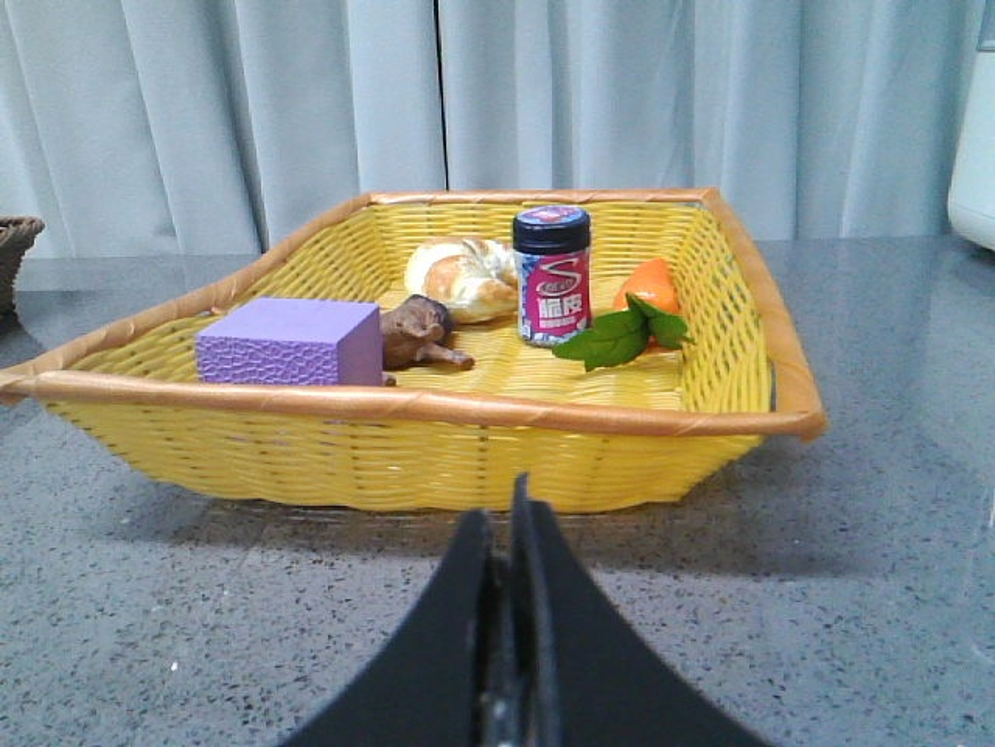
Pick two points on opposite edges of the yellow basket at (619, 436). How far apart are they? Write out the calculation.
True size: about 29.6 cm
Opposite edges: (34, 358), (800, 348)
Size in the image = sqrt((800 - 34)^2 + (358 - 348)^2) = 766 px
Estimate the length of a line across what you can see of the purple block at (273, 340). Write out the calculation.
True size: about 8.0 cm
Opposite edges: (196, 339), (381, 343)
Size in the image = sqrt((381 - 196)^2 + (343 - 339)^2) = 185 px
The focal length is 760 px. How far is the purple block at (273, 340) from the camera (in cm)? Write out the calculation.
Distance = focal length * true size / size in the image = 760 * 8.0 / 185 = 32.9 cm
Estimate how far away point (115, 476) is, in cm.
36.1
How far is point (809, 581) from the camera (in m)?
0.267
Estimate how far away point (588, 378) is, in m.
0.428
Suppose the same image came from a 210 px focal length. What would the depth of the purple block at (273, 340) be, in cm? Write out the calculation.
Distance = focal length * true size / size in the image = 210 * 8.0 / 185 = 9.1 cm
